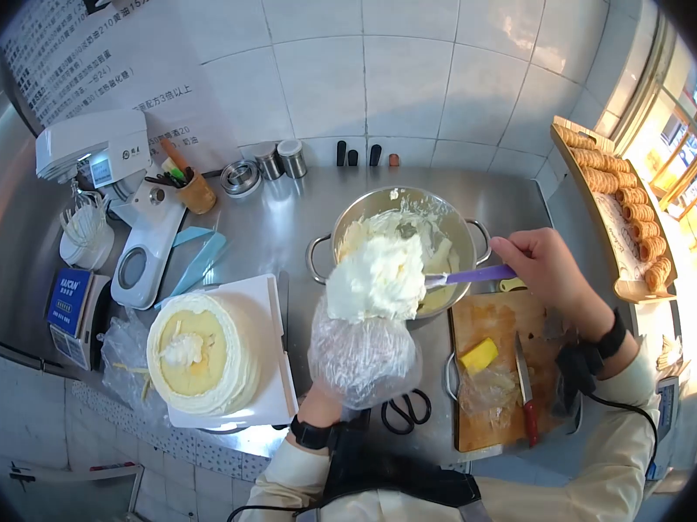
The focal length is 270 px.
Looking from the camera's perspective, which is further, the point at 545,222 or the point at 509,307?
the point at 545,222

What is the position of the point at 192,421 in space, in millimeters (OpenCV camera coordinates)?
(-285, 297, 365)

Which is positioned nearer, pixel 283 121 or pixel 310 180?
pixel 283 121

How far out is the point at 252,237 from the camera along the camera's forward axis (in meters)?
0.941

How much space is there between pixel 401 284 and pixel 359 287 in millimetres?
35

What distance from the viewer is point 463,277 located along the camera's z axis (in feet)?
0.830

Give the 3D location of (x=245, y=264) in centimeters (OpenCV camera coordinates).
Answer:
(-41.2, 1.5, 102.3)

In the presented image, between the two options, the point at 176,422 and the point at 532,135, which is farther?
the point at 532,135

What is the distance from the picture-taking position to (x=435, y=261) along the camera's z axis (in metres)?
0.545

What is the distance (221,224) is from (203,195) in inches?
7.63

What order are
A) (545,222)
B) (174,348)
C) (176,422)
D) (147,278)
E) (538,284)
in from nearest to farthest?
(538,284) < (174,348) < (176,422) < (147,278) < (545,222)

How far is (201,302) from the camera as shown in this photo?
0.380 m

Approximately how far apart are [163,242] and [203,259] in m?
0.182

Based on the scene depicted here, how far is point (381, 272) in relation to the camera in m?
0.218

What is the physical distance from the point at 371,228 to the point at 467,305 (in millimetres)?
276

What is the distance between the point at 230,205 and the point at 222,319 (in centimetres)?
56.9

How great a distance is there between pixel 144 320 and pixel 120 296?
0.129 metres

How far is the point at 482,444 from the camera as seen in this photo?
16.52 inches

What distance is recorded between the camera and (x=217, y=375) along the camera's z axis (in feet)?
1.105

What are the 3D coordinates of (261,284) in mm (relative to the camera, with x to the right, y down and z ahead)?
(-153, 42, 457)

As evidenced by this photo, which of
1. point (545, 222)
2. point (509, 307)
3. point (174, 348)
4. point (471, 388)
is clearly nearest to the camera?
point (174, 348)

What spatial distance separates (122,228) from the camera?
28.83 inches

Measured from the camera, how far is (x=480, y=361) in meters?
0.484
